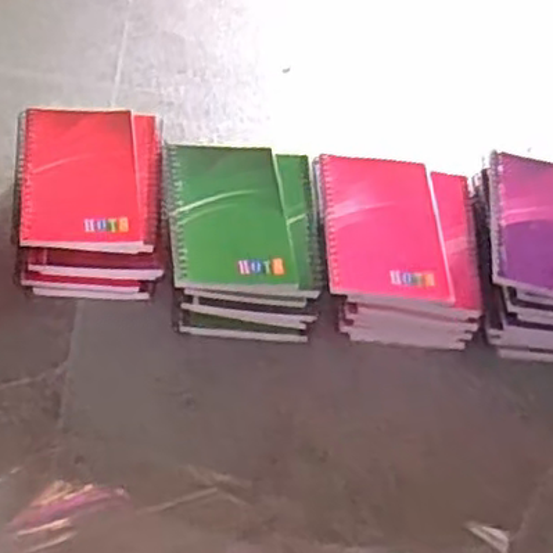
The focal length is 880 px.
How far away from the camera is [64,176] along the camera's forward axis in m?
0.603

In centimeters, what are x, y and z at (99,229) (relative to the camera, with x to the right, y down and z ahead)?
(-12.0, -3.2, 58.2)

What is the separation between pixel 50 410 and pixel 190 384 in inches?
3.62

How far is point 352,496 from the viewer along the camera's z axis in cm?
54.0

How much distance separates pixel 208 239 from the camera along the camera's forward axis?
1.936ft

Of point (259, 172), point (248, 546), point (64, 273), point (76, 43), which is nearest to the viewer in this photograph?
point (248, 546)

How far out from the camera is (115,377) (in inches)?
22.28

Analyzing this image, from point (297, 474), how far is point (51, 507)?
5.86 inches

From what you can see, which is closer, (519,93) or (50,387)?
(50,387)

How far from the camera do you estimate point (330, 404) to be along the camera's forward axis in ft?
1.898

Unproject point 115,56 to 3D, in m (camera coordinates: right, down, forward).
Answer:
(-0.146, -0.201, 0.781)

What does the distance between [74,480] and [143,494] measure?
0.137 feet

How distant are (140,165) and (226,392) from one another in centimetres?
17.8

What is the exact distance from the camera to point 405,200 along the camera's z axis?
25.71 inches

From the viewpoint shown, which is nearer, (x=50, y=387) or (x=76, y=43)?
(x=50, y=387)

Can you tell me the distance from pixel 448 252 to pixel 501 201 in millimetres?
63

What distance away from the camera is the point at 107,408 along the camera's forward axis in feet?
1.807

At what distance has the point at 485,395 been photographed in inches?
24.21

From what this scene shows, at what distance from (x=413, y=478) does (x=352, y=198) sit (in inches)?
8.05

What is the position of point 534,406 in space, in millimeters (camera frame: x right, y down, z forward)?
(170, 86, 617)

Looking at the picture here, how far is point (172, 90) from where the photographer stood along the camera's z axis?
2.519 feet

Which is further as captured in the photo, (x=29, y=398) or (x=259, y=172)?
(x=259, y=172)

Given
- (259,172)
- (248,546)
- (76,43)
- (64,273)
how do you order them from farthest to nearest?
(76,43), (259,172), (64,273), (248,546)
